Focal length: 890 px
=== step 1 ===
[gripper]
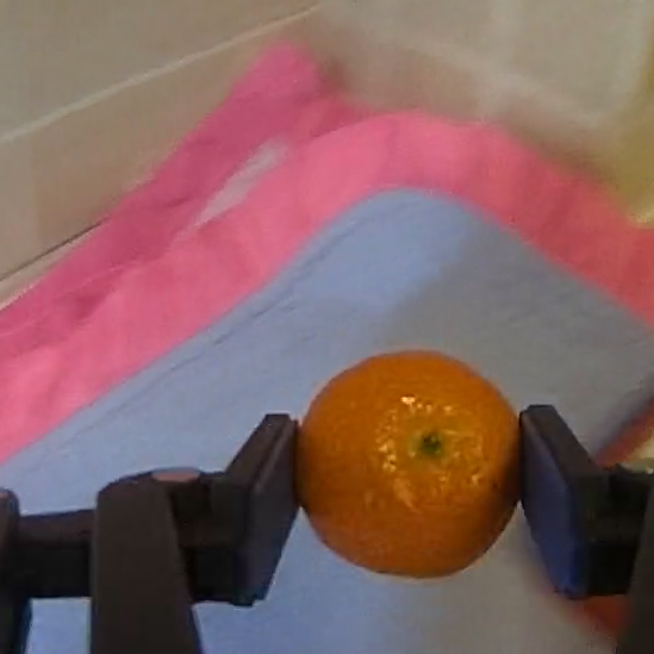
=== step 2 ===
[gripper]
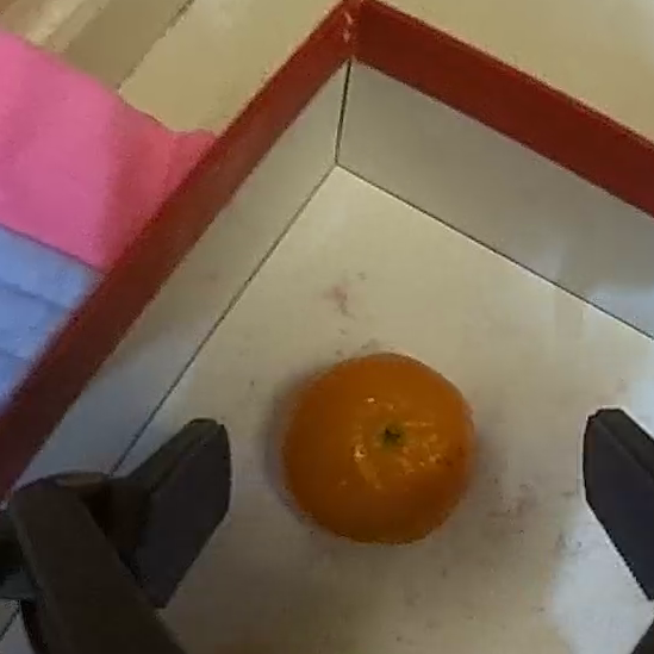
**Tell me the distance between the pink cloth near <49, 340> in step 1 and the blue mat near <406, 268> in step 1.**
That's roughly 7.2 inches.

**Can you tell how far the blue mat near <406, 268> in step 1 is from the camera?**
I'd say 18.0 inches.

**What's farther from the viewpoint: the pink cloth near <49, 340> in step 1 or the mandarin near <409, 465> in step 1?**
The more distant is the pink cloth.

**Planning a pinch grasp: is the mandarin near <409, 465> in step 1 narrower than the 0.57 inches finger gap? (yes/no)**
no

